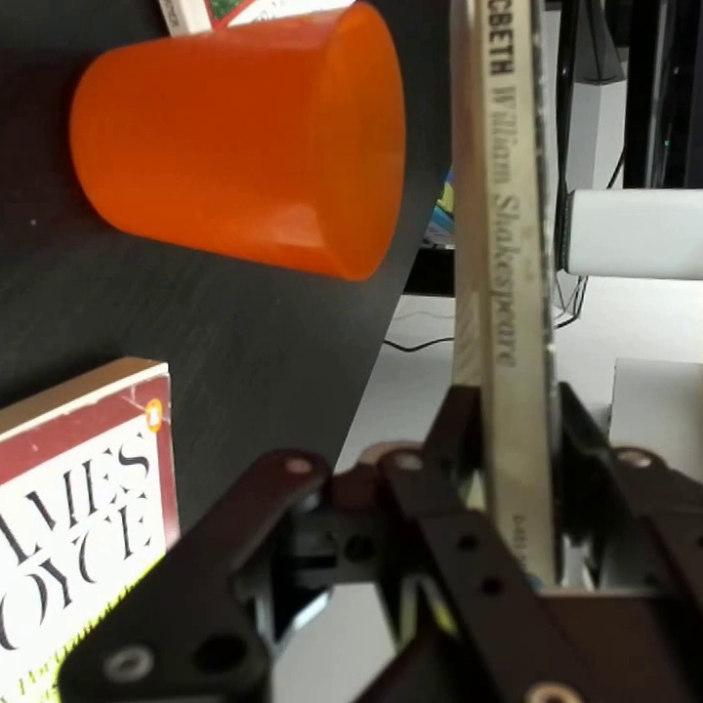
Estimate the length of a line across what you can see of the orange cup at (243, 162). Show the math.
Physical size: about 9.8 cm
Edge pixels: (84, 192), (404, 132)
Apparent size = sqrt((404 - 84)^2 + (192 - 132)^2) = 326 px
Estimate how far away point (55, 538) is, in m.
0.20
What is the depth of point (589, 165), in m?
1.13
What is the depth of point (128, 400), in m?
0.23
